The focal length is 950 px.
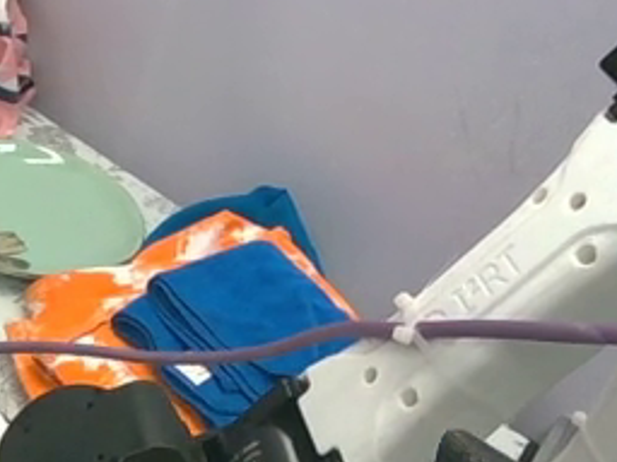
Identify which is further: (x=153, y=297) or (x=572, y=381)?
(x=572, y=381)

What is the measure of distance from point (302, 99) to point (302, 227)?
0.116m

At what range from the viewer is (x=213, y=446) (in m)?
0.417

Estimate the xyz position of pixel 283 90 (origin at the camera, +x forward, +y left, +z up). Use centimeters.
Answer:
(87.1, 2.5, 12.5)

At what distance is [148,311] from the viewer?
64.0cm

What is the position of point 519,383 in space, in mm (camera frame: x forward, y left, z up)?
(377, -82, -61)

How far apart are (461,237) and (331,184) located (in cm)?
12.8

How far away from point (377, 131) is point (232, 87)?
14.7 centimetres

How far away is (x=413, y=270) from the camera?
0.862 meters

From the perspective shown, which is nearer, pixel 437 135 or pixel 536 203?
pixel 536 203

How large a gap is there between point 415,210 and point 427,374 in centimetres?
47.8

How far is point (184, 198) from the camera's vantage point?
954mm

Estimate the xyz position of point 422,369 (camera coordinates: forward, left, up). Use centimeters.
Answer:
(37.6, -4.5, -5.5)

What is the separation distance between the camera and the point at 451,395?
37.4 cm

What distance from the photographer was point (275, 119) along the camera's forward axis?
882 millimetres

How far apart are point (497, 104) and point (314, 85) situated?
16.3cm

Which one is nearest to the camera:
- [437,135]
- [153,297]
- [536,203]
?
[536,203]

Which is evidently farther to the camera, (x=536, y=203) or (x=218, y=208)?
(x=218, y=208)

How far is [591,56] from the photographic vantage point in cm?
74.5

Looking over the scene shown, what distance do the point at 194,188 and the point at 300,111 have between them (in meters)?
0.145

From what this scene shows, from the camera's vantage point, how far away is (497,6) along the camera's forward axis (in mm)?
767

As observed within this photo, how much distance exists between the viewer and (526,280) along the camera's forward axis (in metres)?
0.363

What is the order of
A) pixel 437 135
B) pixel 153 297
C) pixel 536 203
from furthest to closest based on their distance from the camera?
1. pixel 437 135
2. pixel 153 297
3. pixel 536 203
